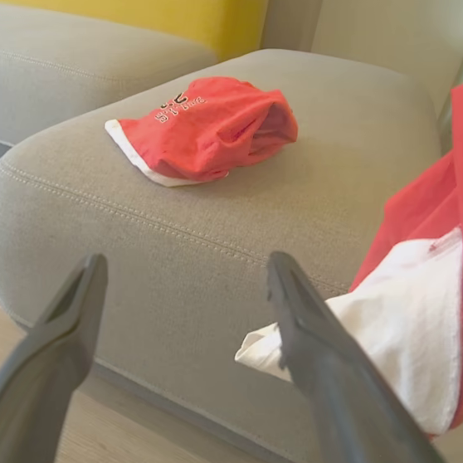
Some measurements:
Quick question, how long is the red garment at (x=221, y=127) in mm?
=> 170 mm.
